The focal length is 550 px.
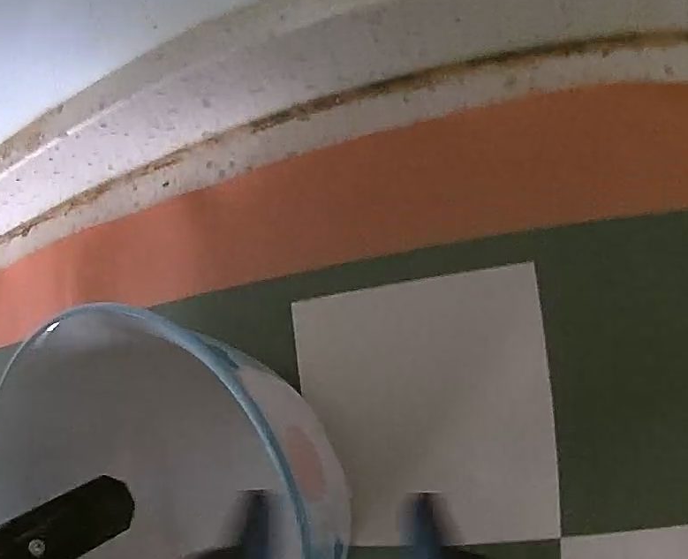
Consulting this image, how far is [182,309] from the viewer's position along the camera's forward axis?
17.8 centimetres

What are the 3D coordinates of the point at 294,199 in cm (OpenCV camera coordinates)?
(-1.5, -2.5, 16.6)

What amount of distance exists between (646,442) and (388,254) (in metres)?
0.09

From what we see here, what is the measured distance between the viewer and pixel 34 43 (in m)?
0.12

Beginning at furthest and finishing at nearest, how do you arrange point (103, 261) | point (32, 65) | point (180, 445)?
point (103, 261)
point (180, 445)
point (32, 65)

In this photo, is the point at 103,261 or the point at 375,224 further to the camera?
the point at 103,261

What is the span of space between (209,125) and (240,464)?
108 mm

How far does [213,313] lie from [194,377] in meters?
0.02

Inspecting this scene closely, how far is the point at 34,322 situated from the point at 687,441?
243 millimetres

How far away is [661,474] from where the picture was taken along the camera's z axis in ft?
0.38

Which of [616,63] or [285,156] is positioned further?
[285,156]

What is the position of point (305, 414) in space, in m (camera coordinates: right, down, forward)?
(-0.010, 0.034, 0.136)

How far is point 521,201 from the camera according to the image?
5.52 inches

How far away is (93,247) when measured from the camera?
198mm

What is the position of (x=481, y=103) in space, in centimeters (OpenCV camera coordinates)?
(3.9, -5.1, 14.8)

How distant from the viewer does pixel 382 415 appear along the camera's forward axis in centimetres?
14.7

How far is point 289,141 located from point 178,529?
5.19 inches

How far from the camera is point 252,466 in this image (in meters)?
0.16

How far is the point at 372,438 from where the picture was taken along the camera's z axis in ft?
0.48

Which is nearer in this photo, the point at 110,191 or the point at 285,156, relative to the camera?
the point at 285,156

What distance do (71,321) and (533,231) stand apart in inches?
4.66

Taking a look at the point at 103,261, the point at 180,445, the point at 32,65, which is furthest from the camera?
the point at 103,261

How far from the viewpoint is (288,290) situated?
0.535 ft
